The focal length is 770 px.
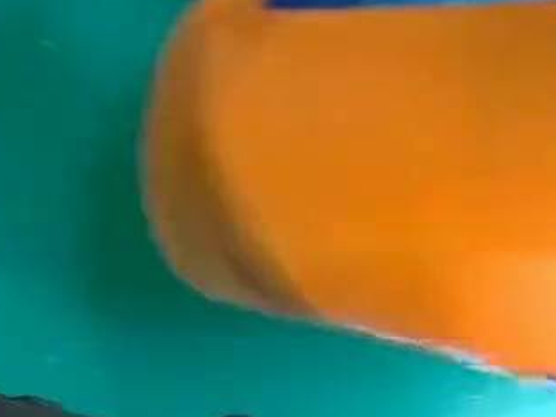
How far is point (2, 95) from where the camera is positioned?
0.645 feet

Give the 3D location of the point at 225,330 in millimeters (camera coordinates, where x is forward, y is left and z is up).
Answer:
(246, 16, -39)

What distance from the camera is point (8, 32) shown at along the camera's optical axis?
192 mm

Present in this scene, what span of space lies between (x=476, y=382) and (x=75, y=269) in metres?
0.170

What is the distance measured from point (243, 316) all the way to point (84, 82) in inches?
3.44

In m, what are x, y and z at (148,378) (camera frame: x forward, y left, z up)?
(0.241, 0.040, -0.053)

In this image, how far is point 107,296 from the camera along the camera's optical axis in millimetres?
226

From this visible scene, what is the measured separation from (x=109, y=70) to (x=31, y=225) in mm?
46

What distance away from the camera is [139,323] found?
233 millimetres

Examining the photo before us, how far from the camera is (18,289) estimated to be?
0.215m

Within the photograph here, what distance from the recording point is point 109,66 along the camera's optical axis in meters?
0.204

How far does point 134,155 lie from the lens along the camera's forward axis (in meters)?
0.214

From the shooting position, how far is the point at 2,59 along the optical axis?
0.636 ft

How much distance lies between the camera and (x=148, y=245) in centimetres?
22.5

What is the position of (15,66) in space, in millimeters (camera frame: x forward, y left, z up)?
(195, 62, 33)
